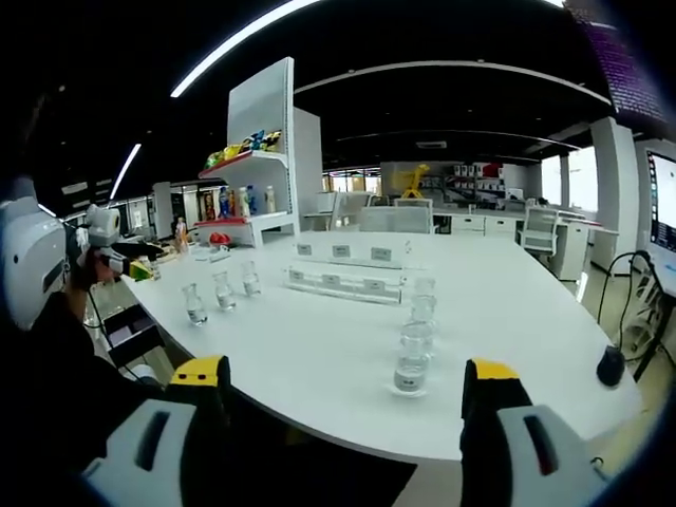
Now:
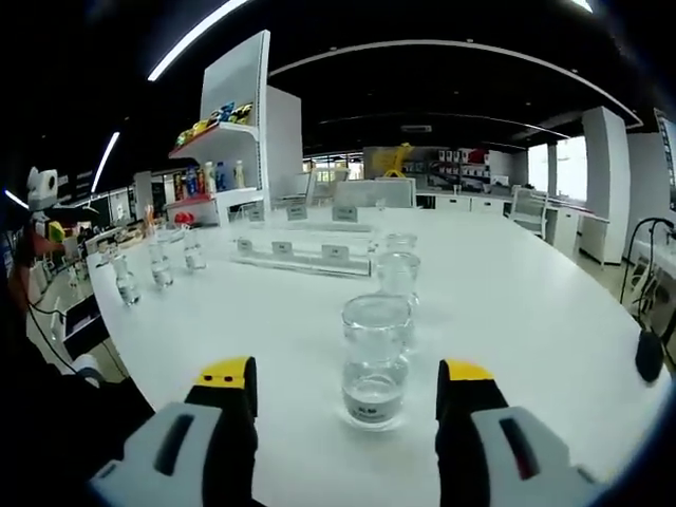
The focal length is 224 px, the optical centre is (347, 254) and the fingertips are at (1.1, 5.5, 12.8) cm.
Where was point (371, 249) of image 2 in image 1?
[401, 283]
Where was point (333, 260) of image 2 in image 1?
[372, 290]
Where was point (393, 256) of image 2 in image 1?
[421, 298]
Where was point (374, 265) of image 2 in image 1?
[404, 295]
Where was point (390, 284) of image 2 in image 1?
[418, 314]
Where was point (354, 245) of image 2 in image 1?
[388, 279]
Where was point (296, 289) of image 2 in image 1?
[346, 313]
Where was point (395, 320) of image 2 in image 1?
[423, 336]
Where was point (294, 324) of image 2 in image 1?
[351, 338]
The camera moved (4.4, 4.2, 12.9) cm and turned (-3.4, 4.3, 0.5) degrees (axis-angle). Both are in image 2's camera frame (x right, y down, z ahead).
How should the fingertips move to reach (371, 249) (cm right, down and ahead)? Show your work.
Match in image 1: (401, 283)
Lens distortion: small
Without the rotation = (401, 283) rotated by (3.4, -4.3, -0.5) degrees = (383, 269)
Disparity in y = 269 - 249 = 20 px
Pixels from centre = 269 - 254 = 15 px
Depth = (focal length * move down - pixels from centre * move ahead) / disparity = (224 * 4.2 - 15 * 12.9) / 20 = (940.8 - 193.5) / 20 = 747.3 / 20 = 37.4 cm
Right of the camera = (x - centre x) * depth / focal length = (371 - 347) * 37.4 / 224 = 4.0 cm
Down from the camera = (y - centre y) * depth / focal length = (249 - 254) * 37.4 / 224 = -0.8 cm
Offset = (right, down, depth) - fingertips = (4.0, -0.8, 37.4) - (1.1, 5.5, 12.8) = (2.9, -6.3, 24.6) cm
Would closing now pinch that exact spot? no
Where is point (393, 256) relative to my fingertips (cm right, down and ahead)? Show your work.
Match in image 1: (421, 298)
Lens distortion: too large to triangulate
Estimated depth: about 19.0 cm
Right of the camera = (x - centre x) * depth / focal length = (393 - 347) * 19.0 / 224 = 3.9 cm
Down from the camera = (y - centre y) * depth / focal length = (256 - 254) * 19.0 / 224 = 0.2 cm
Offset = (right, down, depth) - fingertips = (3.9, 0.2, 19.0) - (1.1, 5.5, 12.8) = (2.8, -5.3, 6.2) cm
Would closing now pinch that exact spot? no
